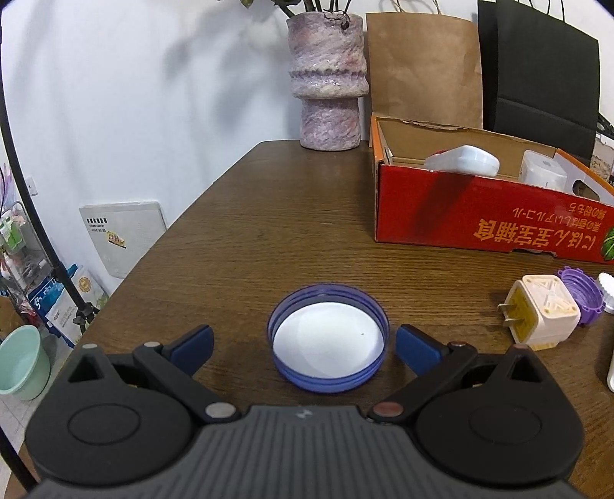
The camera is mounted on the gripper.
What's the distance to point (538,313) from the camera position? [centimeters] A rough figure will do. approximately 12 centimeters
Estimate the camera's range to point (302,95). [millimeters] approximately 405 millimeters
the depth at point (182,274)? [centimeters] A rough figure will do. approximately 22 centimeters
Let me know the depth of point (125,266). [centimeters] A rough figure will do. approximately 92 centimeters
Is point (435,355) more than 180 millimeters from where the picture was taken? no
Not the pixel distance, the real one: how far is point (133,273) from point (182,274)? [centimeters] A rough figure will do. approximately 6 centimeters
